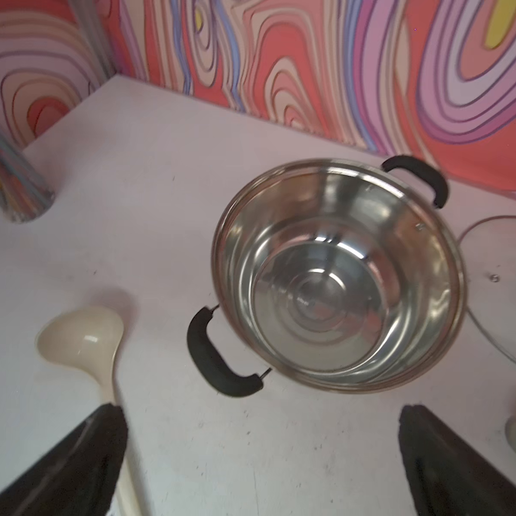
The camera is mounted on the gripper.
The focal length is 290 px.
- the black side handle @ (423, 170) lateral position vs fingertips: Right 188 millimeters
- Aim at the black side handle @ (423, 170) image vertical direction: Up
- approach-axis distance from the gripper tips to the spoon @ (78, 339): 226 millimeters
- the steel pot @ (339, 269) from gripper fingertips: 342 millimeters
- end effector to the black side handle @ (423, 170) axial: 307 millimeters
